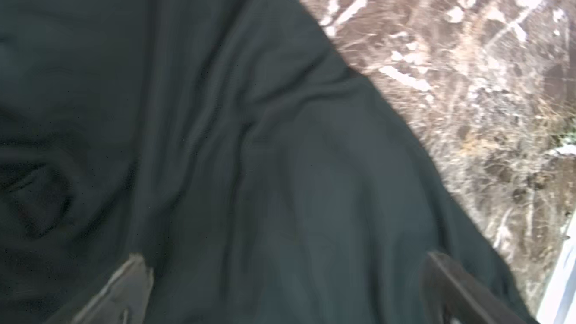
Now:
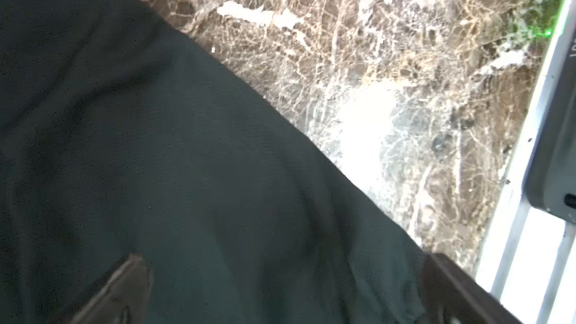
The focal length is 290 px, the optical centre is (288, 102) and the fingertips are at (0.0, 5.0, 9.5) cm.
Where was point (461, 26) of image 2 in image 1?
[536, 119]
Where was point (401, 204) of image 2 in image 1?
[487, 231]
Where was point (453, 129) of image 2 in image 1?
[528, 187]
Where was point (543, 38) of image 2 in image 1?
out of view
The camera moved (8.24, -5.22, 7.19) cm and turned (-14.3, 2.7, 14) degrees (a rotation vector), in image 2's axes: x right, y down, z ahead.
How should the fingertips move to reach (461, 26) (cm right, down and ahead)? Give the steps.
In image 1: (536, 119)
Lens distortion: small
Without the rotation = (536, 119) rotated by (14.3, -2.7, -14) degrees = (511, -12)
Parallax in x = 511 − 461 = 50 px
Pixels from centre = 511 − 288 = 223 px
Depth = (focal length × move right − pixels from centre × move ahead) / parallax = (290 × 8.24 − 223 × 7.19) / 50 = (2389.6 − 1603.37) / 50 = 786.23 / 50 = 15.7 cm
Right of the camera ≈ 9.3 cm
Down from the camera ≈ -3.8 cm
Offset = (right, down, depth) − fingertips = (9.3, -3.8, 15.7) − (0.0, 5.0, 9.5) = (9.3, -8.8, 6.2) cm
Between the fingers? no
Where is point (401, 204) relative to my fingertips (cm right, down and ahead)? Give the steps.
In image 1: (487, 231)
Lens distortion: small
Without the rotation = (487, 231) rotated by (14.3, -2.7, -14) degrees = (472, 105)
Parallax in y = 105 − 204 = -99 px
Pixels from centre = 105 − 102 = 3 px
Depth = (focal length × move down − pixels from centre × move ahead) / parallax = (290 × (-5.22) − 3 × 7.19) / (-99) = (-1513.8 − 21.57) / (-99) = -1535.37 / (-99) = 15.5 cm
Right of the camera ≈ 6.1 cm
Down from the camera ≈ 5.1 cm
Offset = (right, down, depth) − fingertips = (6.1, 5.1, 15.5) − (0.0, 5.0, 9.5) = (6.1, 0.1, 6.0) cm
Between the fingers? no
